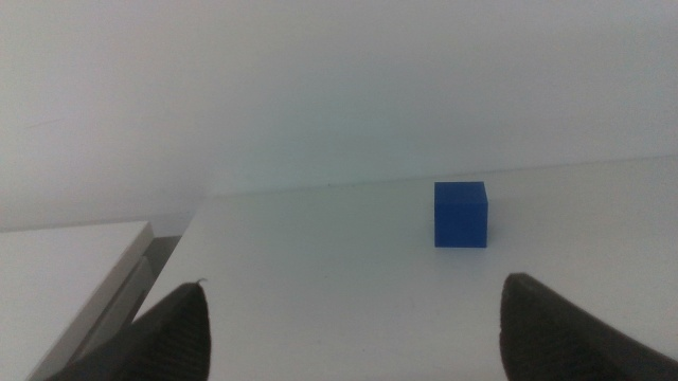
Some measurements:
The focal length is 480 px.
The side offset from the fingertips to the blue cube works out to one hundred sixteen millimetres to the right.
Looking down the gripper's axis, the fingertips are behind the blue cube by three hundred twenty-seven millimetres.
